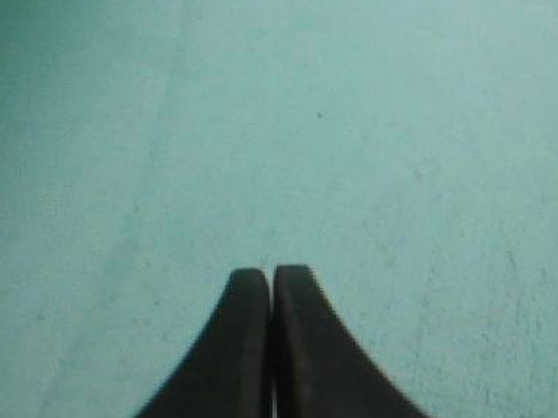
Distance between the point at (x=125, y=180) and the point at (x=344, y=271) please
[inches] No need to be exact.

5in

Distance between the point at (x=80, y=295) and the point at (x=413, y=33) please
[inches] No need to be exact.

10in

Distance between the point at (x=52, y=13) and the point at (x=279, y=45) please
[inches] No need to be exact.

5in

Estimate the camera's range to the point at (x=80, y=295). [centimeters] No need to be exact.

28cm

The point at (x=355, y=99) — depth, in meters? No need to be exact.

0.38m

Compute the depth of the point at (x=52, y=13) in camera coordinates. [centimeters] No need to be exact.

29cm

